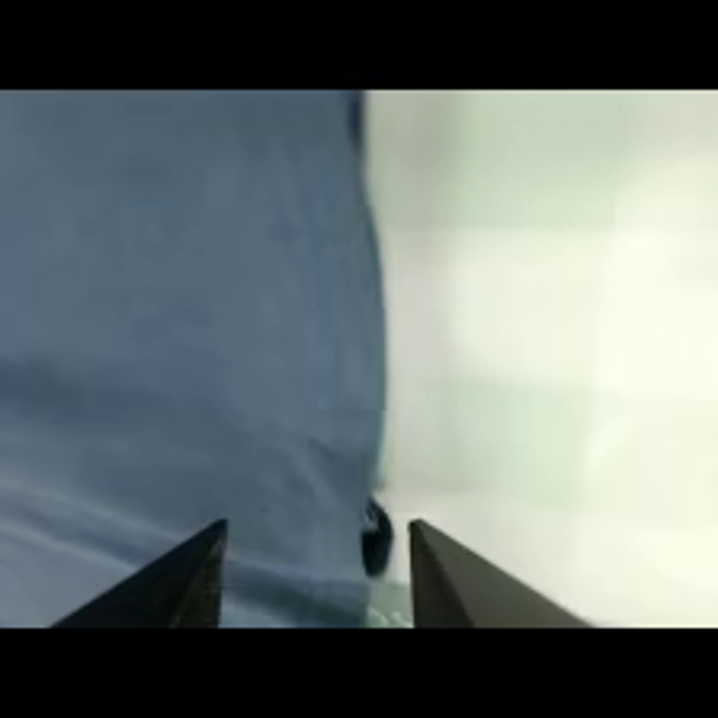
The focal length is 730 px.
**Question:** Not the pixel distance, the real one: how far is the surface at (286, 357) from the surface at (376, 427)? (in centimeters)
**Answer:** About 3.6 centimeters.

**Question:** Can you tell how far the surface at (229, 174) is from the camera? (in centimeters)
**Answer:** 20.6 centimeters or so.

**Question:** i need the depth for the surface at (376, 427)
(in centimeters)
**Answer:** I'd estimate 23.0 centimeters.

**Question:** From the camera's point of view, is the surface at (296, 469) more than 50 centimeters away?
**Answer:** No.

